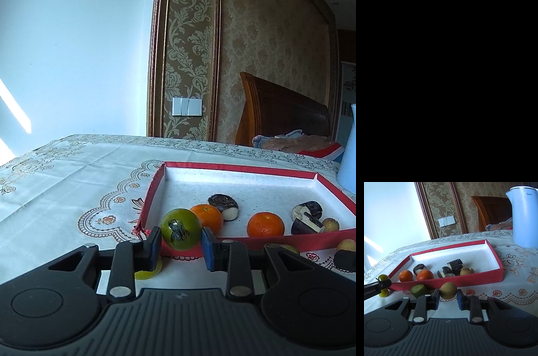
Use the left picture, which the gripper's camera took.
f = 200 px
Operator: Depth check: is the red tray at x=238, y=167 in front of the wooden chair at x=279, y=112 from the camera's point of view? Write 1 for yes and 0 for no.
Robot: 1
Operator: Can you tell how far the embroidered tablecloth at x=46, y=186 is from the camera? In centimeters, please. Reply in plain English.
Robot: The distance from the camera to the embroidered tablecloth at x=46, y=186 is 31.8 cm.
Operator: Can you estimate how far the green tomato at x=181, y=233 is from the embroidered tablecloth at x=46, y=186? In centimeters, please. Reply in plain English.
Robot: The segment joining the embroidered tablecloth at x=46, y=186 and the green tomato at x=181, y=233 has a length of 30.1 cm.
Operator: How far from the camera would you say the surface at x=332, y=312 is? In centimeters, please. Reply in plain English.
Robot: Measured from the camera, the surface at x=332, y=312 is 3.8 cm away.
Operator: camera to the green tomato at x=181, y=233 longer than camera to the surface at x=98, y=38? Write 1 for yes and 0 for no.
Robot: 0
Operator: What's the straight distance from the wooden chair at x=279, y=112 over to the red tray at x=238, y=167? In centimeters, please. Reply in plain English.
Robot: The real-world distance between the wooden chair at x=279, y=112 and the red tray at x=238, y=167 is approximately 126.8 cm.
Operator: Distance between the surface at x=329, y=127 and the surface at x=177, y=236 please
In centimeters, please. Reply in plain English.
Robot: Between the surface at x=329, y=127 and the surface at x=177, y=236, the distance is 296.3 cm.
